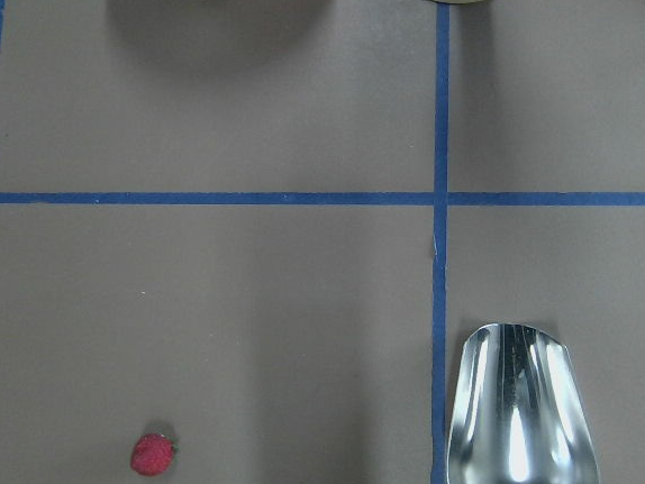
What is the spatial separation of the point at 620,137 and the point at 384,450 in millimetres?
293

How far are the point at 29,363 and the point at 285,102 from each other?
1.016 ft

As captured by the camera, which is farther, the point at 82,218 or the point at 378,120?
the point at 82,218

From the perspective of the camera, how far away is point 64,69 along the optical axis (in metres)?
0.460

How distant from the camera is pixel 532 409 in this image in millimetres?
362

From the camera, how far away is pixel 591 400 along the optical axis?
37.4 centimetres

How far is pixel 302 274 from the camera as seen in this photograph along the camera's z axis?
16.27 inches

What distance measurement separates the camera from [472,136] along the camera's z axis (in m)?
0.400

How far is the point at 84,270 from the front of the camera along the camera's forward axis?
1.453ft

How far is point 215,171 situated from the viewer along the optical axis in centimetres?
43.1

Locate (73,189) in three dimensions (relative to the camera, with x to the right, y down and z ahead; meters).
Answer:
(-0.215, -0.046, 0.450)

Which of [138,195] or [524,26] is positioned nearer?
[524,26]

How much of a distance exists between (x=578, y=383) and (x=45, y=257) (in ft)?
1.442

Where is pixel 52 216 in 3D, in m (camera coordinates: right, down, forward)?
(-0.234, -0.022, 0.452)

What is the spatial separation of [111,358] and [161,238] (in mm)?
108

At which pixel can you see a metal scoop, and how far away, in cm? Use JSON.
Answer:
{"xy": [517, 418], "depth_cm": 36.3}

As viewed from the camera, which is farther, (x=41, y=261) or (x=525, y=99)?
(x=41, y=261)

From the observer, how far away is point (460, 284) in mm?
394
